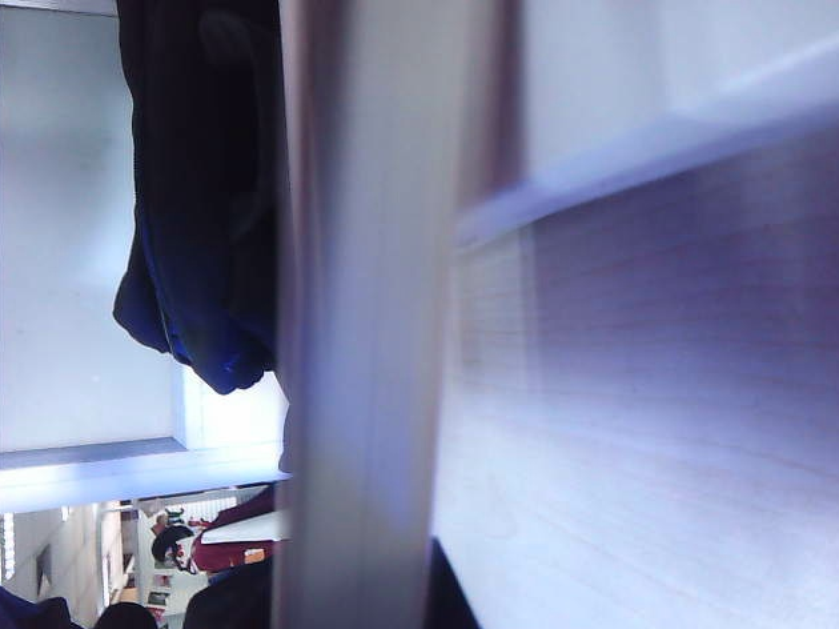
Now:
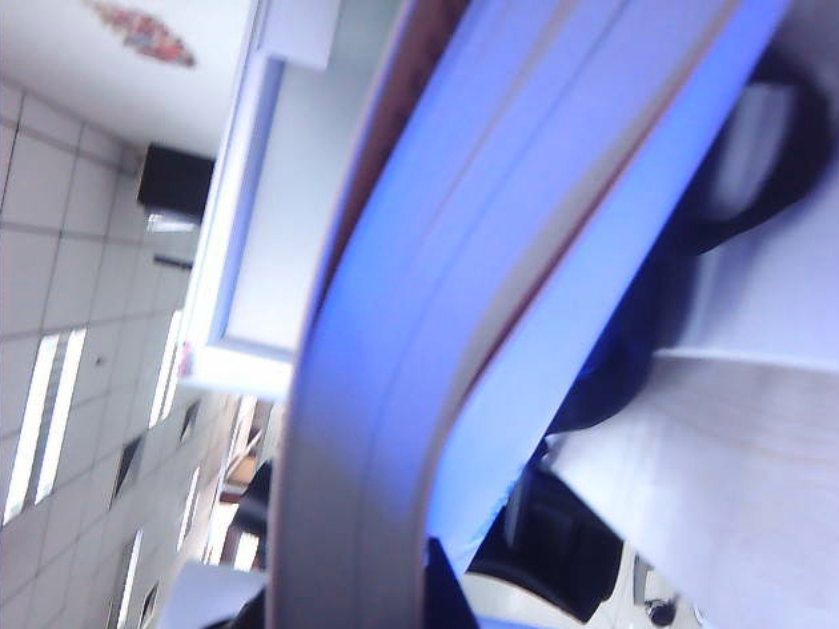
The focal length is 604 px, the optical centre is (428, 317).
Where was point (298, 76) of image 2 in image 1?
out of view
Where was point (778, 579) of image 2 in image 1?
[434, 488]
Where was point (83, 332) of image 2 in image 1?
out of view
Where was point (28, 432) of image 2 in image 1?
out of view
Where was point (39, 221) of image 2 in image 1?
out of view
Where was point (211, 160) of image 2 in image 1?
out of view
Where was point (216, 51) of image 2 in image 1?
out of view
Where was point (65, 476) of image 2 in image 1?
out of view
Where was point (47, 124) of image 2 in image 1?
out of view
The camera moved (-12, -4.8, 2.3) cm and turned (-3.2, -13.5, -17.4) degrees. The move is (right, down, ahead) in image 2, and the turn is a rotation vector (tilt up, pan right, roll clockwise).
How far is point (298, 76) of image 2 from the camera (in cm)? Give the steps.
In image 1: out of view, so can't triangulate
Estimated depth ≈ 75.1 cm
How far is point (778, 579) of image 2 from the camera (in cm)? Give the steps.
In image 1: (434, 488)
Lens distortion: small
Corrected for the turn = (434, 488) rotated by (3.2, 13.5, 17.4) degrees = (528, 471)
Parallax in x = 528 - 778 = -250 px
Pixels from centre = 528 - 428 = 100 px
Depth = (focal length × move right - pixels from centre × move ahead) / parallax = (604 × (-12) - 100 × 2.3) / (-250) = (-7248 - 230) / (-250) = -7478 / (-250) = 29.9 cm
